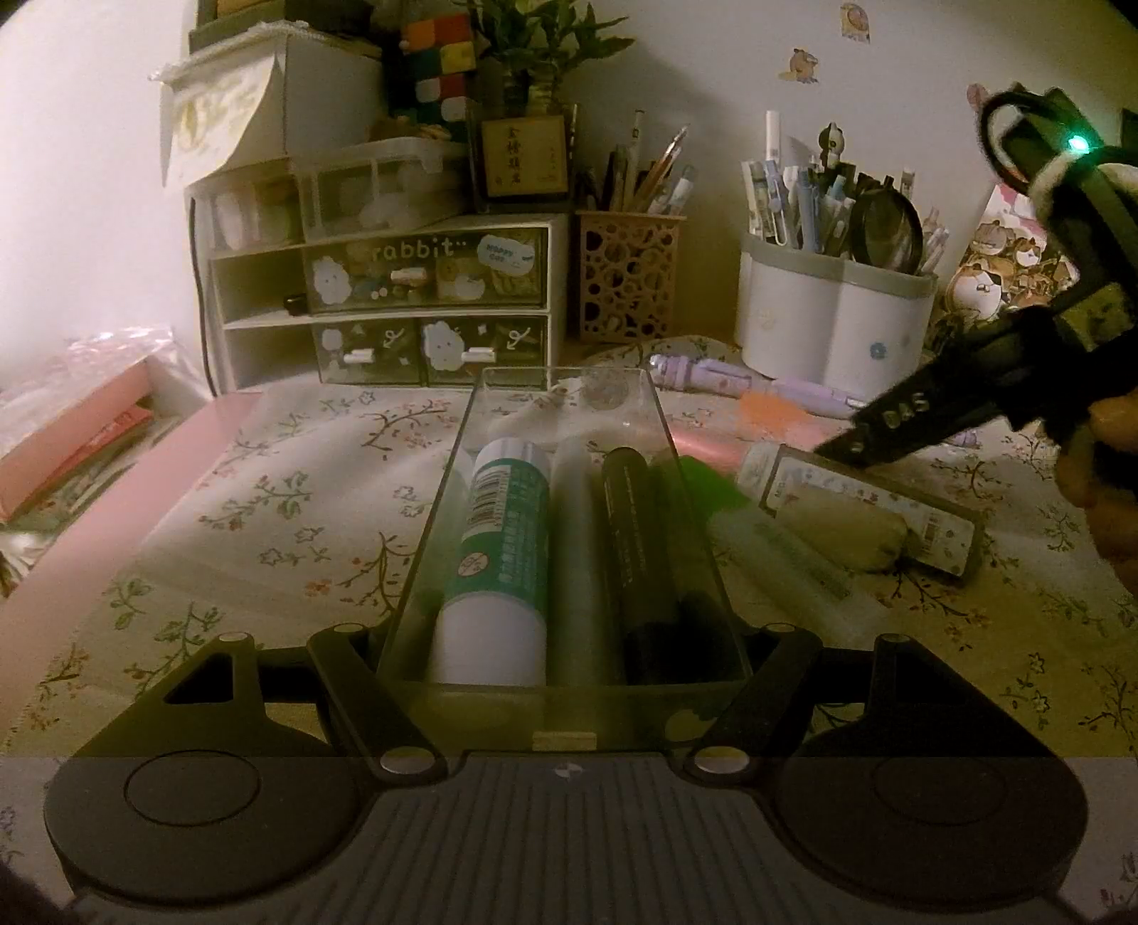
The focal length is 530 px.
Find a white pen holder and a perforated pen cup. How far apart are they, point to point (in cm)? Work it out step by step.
White pen holder: at (819, 319), depth ≈ 29.3 cm
Perforated pen cup: at (630, 255), depth ≈ 35.3 cm
Gap across the image ≈ 12.7 cm
Depth gap = 35.3 - 29.3 = 6.0 cm
Total distance = √(gap across the image² + depth gap²) = √(12.7² + 6.0²) = 14.0 cm
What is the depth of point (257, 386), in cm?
32.0
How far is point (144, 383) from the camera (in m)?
0.418
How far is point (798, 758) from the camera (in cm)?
5.7
